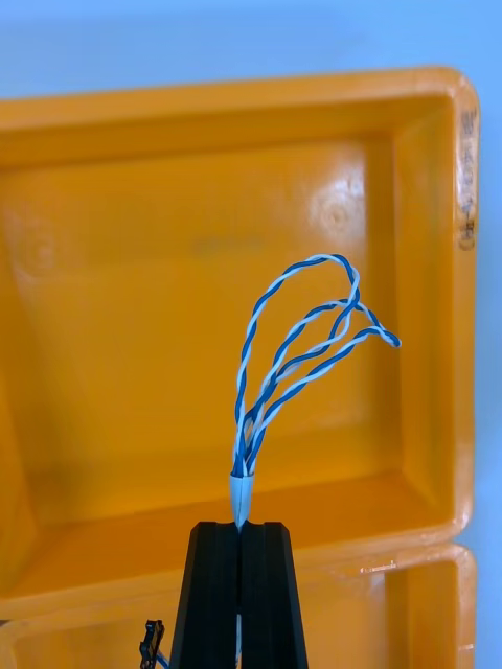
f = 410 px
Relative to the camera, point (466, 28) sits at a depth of 287 millimeters.
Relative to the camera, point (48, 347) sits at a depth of 299 millimeters.
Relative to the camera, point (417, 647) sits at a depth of 373 millimeters.
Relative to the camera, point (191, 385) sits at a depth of 315 millimeters.
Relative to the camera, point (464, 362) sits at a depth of 271 millimeters.
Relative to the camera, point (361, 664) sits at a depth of 385 millimeters.
